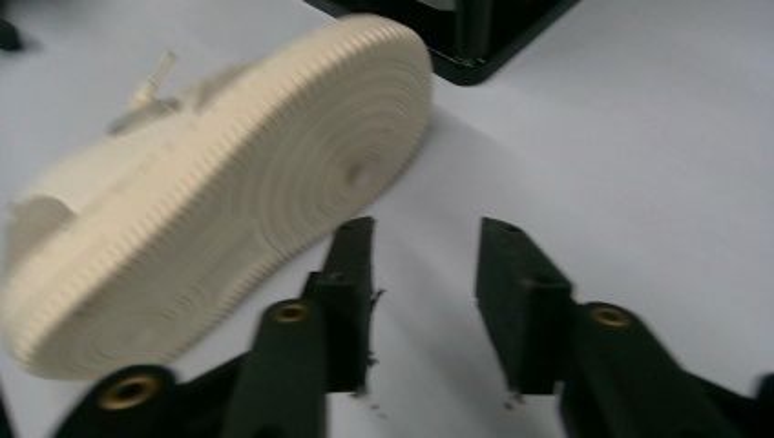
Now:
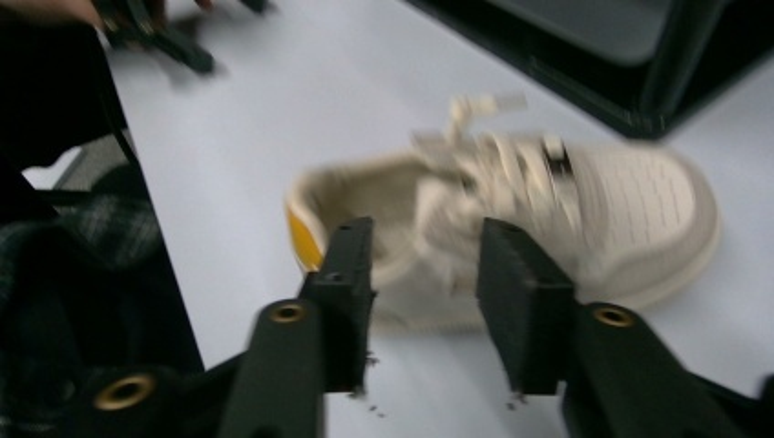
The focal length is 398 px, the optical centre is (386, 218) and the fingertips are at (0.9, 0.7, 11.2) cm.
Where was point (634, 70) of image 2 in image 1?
[450, 17]
